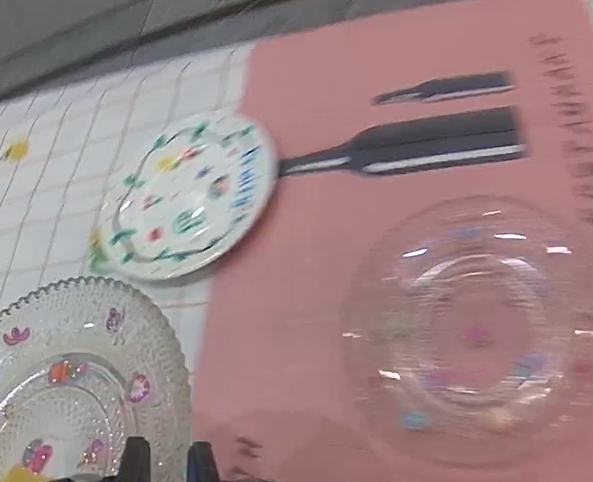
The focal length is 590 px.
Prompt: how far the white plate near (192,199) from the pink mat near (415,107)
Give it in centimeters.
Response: approximately 17.2 cm

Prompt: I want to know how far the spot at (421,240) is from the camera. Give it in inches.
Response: approximately 13.4 in

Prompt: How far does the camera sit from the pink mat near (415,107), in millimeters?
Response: approximately 395 mm

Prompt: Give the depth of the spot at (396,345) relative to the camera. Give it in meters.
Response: approximately 0.312 m

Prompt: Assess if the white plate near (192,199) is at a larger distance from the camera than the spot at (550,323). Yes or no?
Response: yes

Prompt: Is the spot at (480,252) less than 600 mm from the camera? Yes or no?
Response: yes

